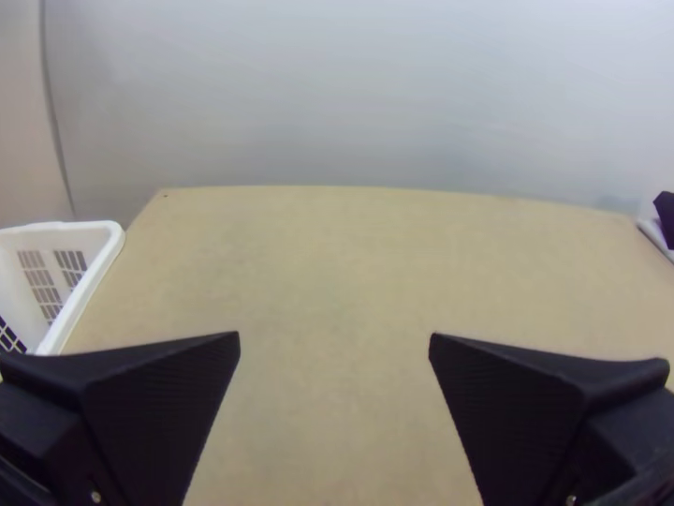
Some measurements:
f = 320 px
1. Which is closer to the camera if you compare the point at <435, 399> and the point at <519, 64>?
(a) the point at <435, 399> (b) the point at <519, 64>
(a) the point at <435, 399>
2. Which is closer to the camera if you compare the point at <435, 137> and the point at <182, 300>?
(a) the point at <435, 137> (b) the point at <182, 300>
(b) the point at <182, 300>
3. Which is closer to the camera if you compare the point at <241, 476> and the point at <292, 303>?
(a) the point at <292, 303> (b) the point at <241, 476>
(b) the point at <241, 476>
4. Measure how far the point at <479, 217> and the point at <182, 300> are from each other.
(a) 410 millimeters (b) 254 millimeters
(a) 410 millimeters
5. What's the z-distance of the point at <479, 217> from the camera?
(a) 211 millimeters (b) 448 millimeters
(b) 448 millimeters
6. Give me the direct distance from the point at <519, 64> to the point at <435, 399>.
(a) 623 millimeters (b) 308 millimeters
(a) 623 millimeters
